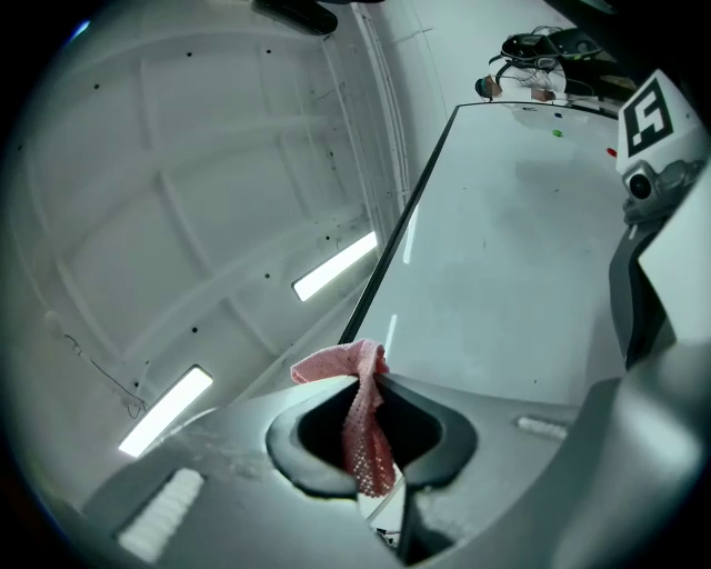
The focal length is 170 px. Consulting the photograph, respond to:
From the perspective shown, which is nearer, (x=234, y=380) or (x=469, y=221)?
(x=469, y=221)

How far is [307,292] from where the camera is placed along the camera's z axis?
1.395 metres

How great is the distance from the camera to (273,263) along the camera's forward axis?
1.886 m

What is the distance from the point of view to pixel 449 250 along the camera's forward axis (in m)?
0.201

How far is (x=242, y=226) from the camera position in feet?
5.012

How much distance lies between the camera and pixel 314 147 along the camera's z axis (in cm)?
181.0

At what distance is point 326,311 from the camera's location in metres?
2.613

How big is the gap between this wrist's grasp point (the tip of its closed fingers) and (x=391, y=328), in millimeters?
93

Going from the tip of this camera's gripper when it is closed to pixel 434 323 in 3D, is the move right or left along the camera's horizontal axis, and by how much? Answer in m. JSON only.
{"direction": "right", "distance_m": 0.076}

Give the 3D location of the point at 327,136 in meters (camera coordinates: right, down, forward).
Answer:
(-0.455, -2.207, 1.859)

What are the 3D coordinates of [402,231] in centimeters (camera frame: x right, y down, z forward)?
(7.1, -9.6, 25.9)

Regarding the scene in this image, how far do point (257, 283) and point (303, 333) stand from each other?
102.1 centimetres

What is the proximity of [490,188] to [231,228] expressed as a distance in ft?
6.738

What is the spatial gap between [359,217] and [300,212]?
1.050 metres

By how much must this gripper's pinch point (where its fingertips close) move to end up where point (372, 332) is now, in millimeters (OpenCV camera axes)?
(9, 1, 97)

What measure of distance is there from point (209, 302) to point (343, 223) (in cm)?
208.0

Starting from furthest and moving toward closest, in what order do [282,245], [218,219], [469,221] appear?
1. [282,245]
2. [218,219]
3. [469,221]

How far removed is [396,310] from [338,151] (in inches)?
111.16

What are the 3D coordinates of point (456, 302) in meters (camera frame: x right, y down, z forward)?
(0.108, 0.014, 0.170)

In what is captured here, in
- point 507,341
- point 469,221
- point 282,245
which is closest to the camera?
point 507,341

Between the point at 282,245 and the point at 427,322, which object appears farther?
the point at 282,245

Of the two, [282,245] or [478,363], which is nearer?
[478,363]

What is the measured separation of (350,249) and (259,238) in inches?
41.90

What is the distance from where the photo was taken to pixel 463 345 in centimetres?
14.8

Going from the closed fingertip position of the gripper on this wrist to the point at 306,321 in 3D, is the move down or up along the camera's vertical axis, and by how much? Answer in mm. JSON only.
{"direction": "down", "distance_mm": 415}

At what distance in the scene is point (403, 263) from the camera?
230 mm

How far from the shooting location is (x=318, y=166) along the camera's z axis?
1.936 meters
